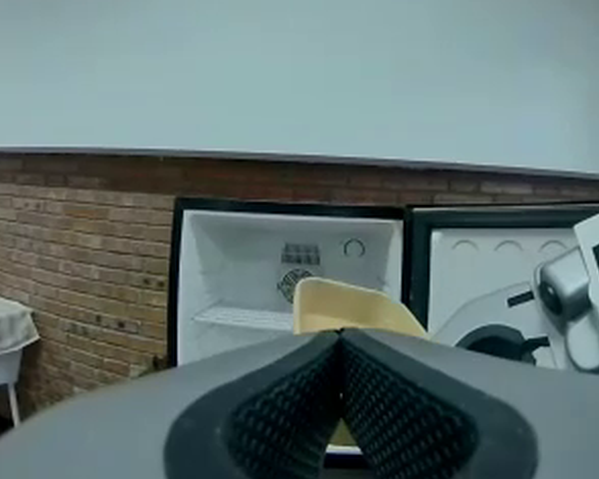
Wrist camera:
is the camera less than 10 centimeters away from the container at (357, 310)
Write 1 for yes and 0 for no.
0
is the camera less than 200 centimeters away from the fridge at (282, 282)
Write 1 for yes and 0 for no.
1
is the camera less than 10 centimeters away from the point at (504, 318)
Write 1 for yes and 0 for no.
0
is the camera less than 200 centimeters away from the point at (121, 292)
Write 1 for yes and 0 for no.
1
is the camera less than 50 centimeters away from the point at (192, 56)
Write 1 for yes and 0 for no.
0
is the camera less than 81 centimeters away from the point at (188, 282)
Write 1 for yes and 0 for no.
1
